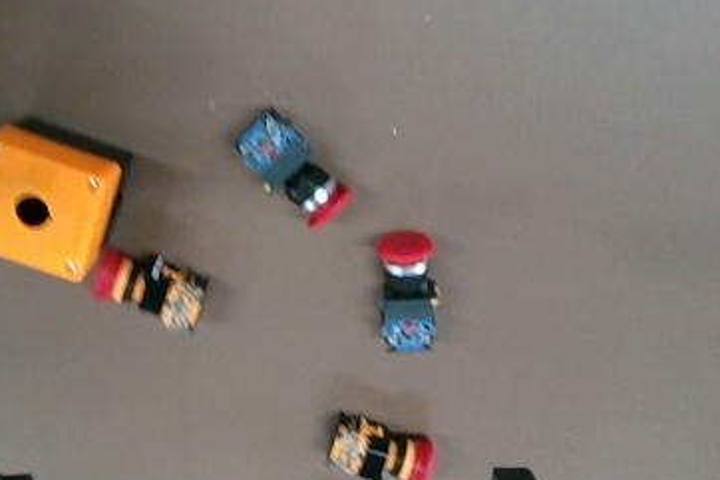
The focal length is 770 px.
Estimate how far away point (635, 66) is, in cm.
48.3
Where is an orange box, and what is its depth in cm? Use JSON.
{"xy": [42, 198], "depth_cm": 46.3}
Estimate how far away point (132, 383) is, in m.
0.575
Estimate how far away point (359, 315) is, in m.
0.548
